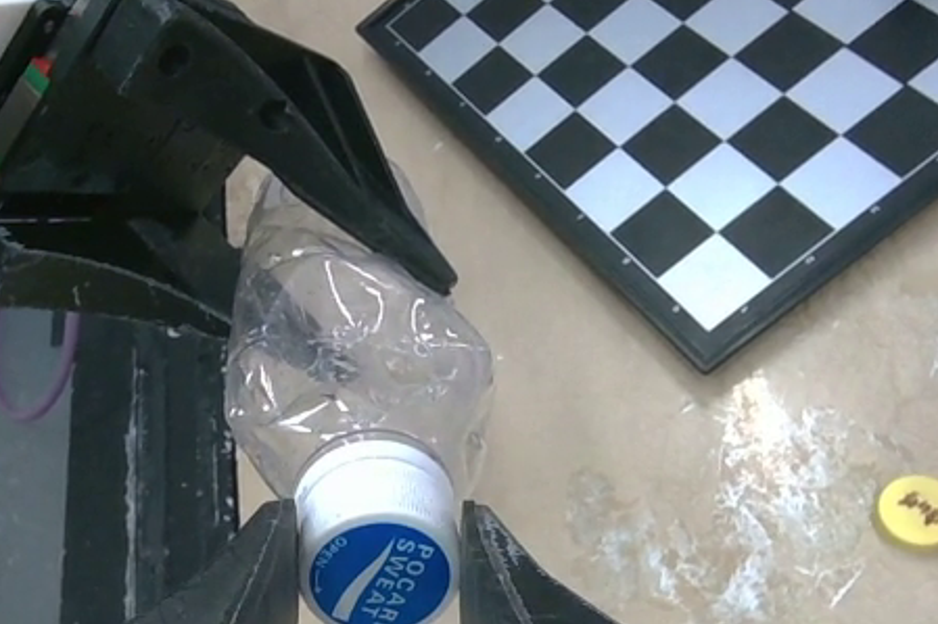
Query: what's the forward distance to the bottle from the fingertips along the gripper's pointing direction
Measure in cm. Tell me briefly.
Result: Around 4.4 cm to go.
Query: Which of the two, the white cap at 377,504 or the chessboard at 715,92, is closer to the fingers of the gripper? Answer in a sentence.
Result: That's the white cap.
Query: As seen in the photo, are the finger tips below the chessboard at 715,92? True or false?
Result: True.
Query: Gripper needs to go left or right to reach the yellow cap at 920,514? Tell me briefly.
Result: My answer: right.
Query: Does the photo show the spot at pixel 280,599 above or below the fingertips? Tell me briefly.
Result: In the photo, the spot at pixel 280,599 is below the fingertips.
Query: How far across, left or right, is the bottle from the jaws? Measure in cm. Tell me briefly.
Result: Looks like 0.6 cm to the left.
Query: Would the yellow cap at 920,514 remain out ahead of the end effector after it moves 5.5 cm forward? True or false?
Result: True.
